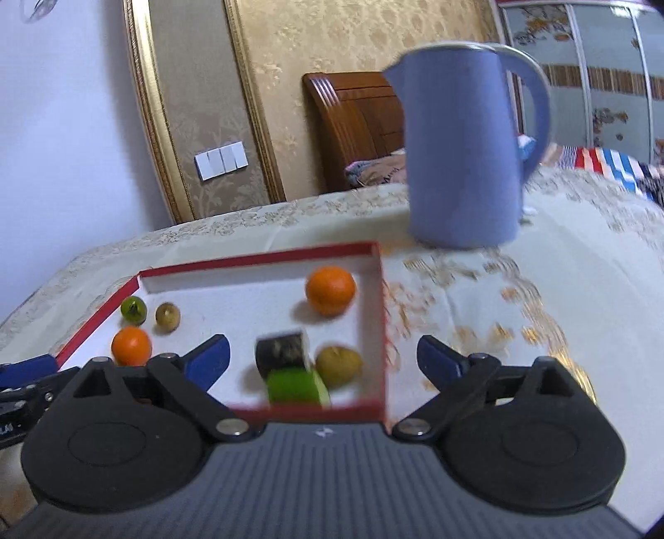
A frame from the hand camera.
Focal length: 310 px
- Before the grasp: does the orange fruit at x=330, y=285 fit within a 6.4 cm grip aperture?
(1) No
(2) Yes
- (2)
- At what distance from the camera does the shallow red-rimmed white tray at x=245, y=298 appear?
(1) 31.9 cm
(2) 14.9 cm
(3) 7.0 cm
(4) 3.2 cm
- (1)
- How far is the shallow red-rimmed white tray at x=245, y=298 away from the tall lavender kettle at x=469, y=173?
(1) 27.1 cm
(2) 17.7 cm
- (1)
